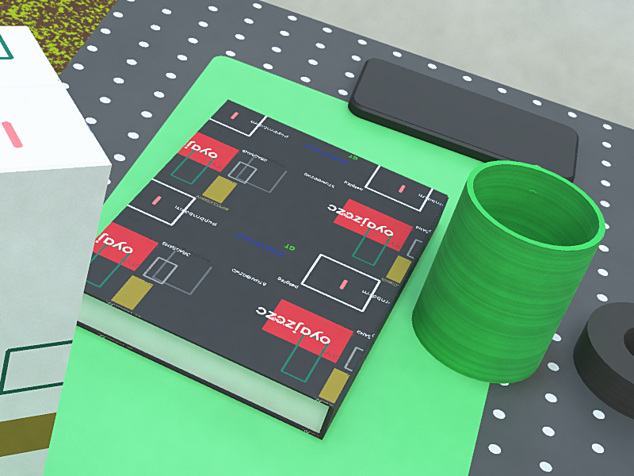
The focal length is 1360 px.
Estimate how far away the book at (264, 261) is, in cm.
65.3
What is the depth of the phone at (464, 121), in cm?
82.5
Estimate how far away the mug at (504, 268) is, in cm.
65.5
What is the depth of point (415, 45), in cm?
102.1
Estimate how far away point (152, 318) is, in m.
0.588
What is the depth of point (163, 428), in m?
0.566
